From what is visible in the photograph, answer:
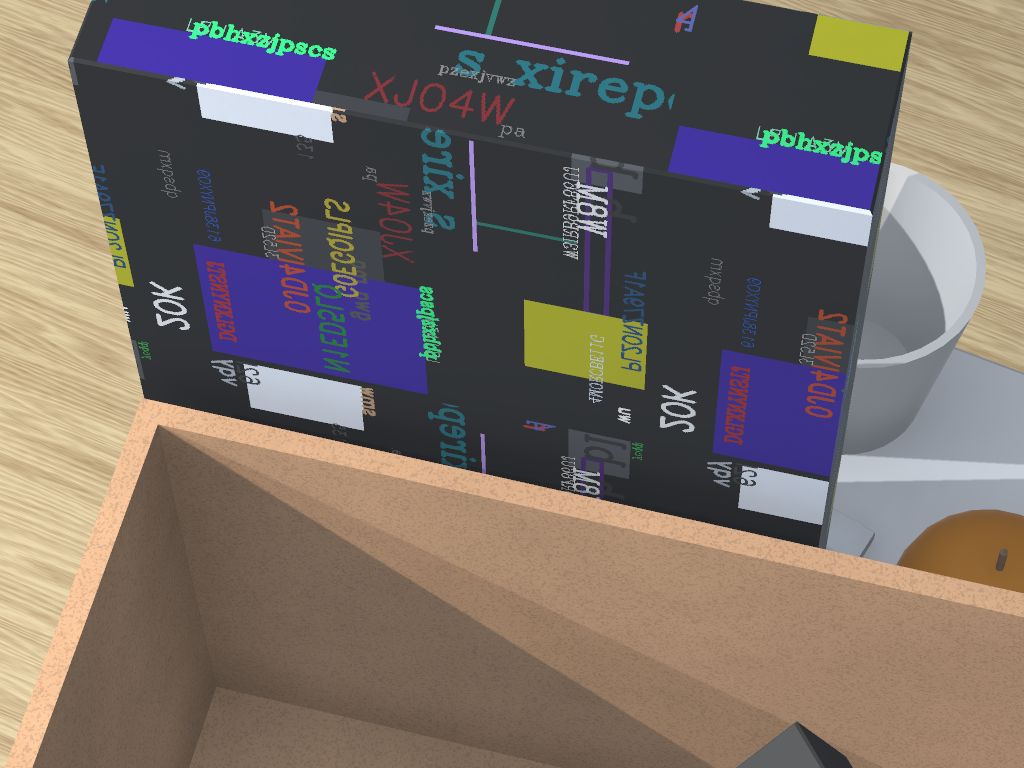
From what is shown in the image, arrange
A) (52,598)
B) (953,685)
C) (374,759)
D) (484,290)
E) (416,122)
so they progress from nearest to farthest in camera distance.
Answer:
(416,122) < (484,290) < (953,685) < (374,759) < (52,598)

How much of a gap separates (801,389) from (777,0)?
137.7cm

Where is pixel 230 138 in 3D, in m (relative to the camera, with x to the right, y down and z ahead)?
(-0.067, -0.058, 0.726)

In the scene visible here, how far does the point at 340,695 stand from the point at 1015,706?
22.1 cm

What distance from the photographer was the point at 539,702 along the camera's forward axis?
0.912m

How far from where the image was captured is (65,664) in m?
0.786

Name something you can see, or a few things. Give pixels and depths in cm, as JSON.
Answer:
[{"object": "box", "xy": [507, 232], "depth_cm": 73.2}]

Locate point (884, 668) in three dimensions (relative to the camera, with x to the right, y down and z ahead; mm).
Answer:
(102, 78, 835)

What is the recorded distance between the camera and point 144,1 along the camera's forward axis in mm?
722

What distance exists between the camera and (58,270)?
6.565 feet

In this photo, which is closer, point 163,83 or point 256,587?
point 163,83

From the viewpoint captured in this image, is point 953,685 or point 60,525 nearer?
point 953,685

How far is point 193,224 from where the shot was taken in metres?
0.763

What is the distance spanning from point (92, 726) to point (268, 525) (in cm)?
7.7

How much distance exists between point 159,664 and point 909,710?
0.216 metres

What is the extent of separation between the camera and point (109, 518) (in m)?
0.807

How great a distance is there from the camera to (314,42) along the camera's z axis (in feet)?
2.346

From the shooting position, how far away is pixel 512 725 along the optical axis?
3.058 ft
